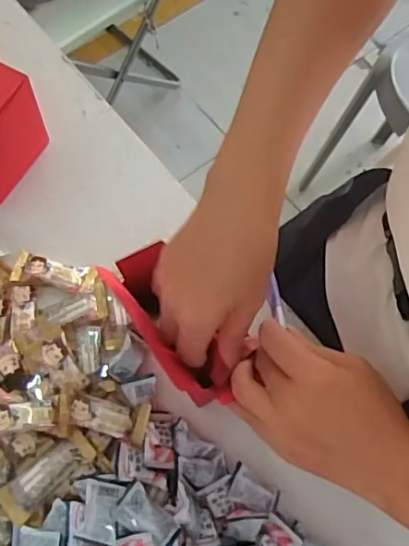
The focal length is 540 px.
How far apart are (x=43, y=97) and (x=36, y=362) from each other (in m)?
0.306

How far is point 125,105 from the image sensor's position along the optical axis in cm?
147.4

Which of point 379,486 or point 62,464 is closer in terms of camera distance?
point 379,486

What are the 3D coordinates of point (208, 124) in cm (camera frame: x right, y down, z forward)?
(0.7, -41.1, 148.3)

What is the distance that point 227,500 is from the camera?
1.426ft

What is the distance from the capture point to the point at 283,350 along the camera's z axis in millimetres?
336

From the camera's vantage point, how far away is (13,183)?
540mm

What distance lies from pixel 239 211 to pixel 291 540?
0.266 metres

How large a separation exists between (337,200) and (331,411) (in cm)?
18.3

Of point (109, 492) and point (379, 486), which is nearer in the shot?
point (379, 486)

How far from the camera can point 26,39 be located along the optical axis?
61.2 cm

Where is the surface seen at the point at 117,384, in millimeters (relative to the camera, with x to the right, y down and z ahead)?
(-76, 96, 465)

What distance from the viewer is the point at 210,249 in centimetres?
32.3

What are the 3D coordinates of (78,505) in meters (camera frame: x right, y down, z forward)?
(-0.095, 0.172, 0.400)

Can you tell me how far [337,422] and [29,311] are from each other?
29.1 centimetres

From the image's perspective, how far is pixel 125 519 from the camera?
0.404 metres

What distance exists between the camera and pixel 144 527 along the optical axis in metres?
0.401

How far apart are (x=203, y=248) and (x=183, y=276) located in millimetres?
21

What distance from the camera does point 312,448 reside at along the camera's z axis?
1.070ft

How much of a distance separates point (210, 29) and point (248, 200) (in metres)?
1.419
